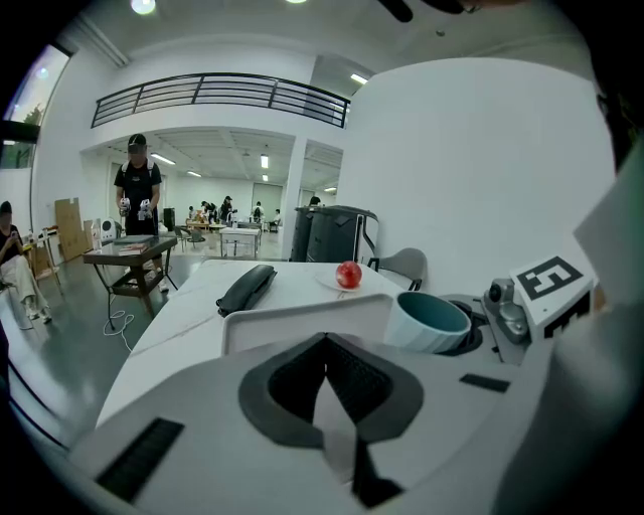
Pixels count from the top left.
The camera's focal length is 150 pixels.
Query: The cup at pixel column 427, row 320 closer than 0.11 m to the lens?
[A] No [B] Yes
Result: A
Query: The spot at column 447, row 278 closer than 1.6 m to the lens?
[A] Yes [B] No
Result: A
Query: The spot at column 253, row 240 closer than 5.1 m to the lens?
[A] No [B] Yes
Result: B
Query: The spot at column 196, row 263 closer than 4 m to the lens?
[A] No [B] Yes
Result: B
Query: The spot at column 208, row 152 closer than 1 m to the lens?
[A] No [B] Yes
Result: A
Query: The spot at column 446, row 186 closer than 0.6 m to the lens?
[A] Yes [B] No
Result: B
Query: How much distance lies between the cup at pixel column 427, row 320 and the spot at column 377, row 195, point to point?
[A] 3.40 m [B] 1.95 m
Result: B
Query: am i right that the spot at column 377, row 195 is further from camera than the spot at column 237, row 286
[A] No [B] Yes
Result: B
